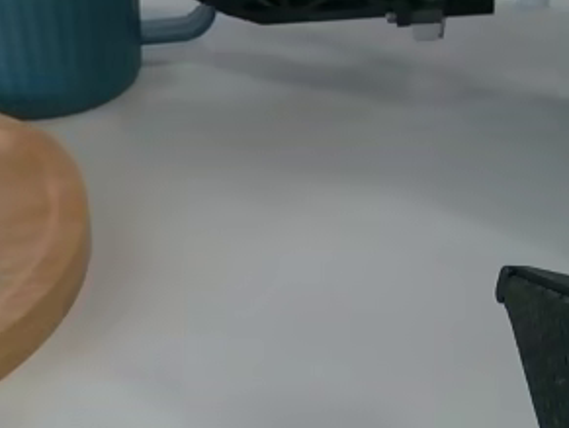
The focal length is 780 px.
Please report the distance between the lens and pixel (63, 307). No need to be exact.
approximately 188 mm

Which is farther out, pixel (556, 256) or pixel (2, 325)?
pixel (556, 256)

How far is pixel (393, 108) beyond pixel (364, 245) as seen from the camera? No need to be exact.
approximately 56 mm

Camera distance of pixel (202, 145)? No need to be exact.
approximately 254 mm

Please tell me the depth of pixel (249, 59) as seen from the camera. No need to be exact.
approximately 301 mm

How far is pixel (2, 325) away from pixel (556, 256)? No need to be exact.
approximately 143 mm

